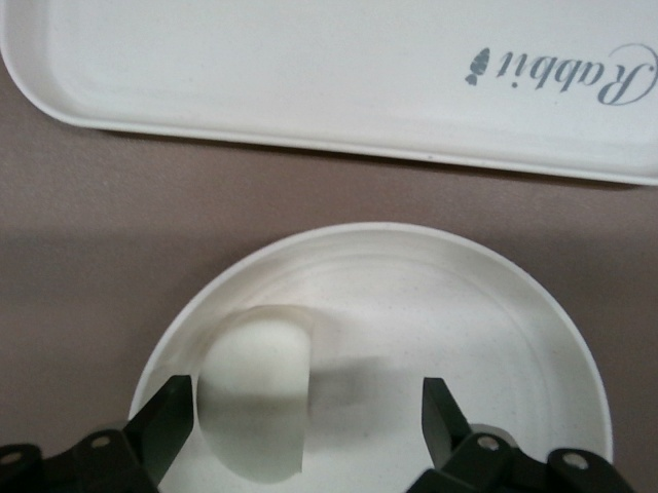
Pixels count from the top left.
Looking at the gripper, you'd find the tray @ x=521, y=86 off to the right in this shot.
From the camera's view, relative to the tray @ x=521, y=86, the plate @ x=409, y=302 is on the left.
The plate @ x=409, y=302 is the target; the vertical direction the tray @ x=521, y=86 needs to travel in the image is down.
